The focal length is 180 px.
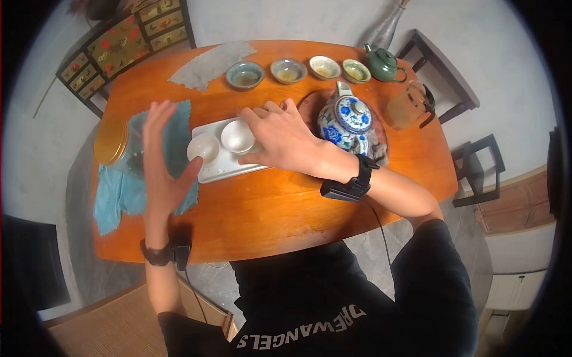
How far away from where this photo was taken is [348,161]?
0.247m

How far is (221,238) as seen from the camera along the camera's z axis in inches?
12.78

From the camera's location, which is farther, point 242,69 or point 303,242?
point 242,69

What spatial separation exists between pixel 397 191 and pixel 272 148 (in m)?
0.205

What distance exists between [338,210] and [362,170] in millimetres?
151

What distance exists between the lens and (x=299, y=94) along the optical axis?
1.420ft

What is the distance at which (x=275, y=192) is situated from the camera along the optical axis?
0.363 m

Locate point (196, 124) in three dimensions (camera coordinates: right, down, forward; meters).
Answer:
(-0.193, -0.111, 0.374)

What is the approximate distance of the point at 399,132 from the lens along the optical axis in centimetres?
46.3

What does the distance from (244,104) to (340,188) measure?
28.7 cm

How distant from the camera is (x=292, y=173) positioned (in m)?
0.376

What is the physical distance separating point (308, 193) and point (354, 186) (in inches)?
5.31

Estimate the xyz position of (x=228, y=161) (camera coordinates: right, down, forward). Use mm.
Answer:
(-108, -23, 360)

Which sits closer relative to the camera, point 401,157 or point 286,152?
point 286,152

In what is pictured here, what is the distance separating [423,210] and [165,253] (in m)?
0.444

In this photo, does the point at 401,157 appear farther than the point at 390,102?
Yes

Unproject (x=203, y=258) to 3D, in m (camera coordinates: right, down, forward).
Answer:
(-0.153, 0.169, 0.309)

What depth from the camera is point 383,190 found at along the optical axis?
251 mm

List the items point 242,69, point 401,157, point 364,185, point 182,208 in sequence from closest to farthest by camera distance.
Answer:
point 364,185
point 182,208
point 242,69
point 401,157

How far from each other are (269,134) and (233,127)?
0.353 feet

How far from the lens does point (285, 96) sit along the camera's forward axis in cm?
42.8

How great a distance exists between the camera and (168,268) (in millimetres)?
255

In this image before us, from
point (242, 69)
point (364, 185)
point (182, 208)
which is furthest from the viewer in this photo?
point (242, 69)
